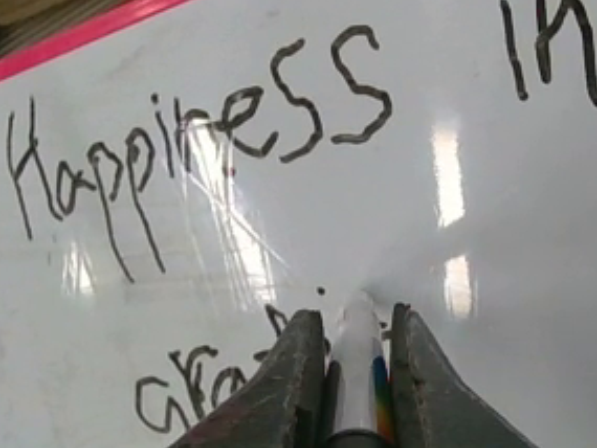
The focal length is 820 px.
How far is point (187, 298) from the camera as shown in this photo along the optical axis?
257 millimetres

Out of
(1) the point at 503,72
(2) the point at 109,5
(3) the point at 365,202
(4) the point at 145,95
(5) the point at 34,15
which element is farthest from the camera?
(5) the point at 34,15

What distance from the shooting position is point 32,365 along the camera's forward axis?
0.300 meters

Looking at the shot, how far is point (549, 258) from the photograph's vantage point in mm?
198

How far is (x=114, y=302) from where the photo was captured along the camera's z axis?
0.896ft

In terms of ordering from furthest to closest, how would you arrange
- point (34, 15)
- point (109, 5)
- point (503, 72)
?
point (34, 15)
point (109, 5)
point (503, 72)

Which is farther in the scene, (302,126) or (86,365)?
(86,365)

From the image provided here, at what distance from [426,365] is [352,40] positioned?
0.118 metres

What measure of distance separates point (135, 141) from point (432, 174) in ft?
0.311

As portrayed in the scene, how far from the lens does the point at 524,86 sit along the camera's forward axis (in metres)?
0.191

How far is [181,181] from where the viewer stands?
0.247 meters

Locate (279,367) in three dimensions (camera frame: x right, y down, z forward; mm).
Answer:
(-2, 20, 116)

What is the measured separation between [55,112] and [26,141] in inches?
0.68

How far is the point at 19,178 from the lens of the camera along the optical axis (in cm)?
28.0

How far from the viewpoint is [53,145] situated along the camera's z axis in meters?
0.269

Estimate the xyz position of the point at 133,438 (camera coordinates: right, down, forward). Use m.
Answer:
(-0.055, 0.072, 0.284)

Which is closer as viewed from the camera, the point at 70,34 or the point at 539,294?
the point at 539,294

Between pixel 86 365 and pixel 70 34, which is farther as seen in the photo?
pixel 86 365

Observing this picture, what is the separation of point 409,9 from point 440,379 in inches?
4.68

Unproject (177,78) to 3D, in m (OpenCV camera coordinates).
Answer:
(-0.034, -0.042, 0.239)

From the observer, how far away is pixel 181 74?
23.8cm

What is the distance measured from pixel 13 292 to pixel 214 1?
0.133 metres

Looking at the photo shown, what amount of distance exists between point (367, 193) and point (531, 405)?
2.75 inches
